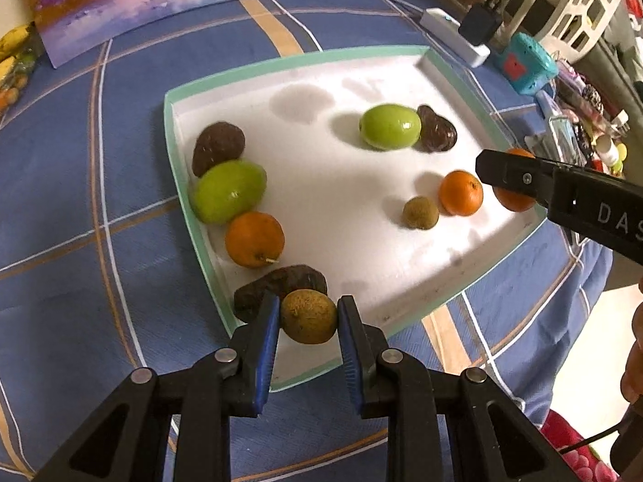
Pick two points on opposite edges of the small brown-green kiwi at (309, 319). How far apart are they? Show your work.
Physical span ≈ 2.3 cm
Endpoints: (309, 289), (309, 344)
Span in pixels = 344 - 289 = 55 px
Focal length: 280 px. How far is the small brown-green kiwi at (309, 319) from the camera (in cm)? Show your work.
Depth = focal length · physical span / span in pixels = 280 · 2.3 / 55 = 11.7 cm
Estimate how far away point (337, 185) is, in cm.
20.9
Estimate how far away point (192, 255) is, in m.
0.181
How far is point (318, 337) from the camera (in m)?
0.107
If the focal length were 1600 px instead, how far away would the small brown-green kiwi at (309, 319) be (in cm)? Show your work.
Depth = focal length · physical span / span in pixels = 1600 · 2.3 / 55 = 66.9 cm
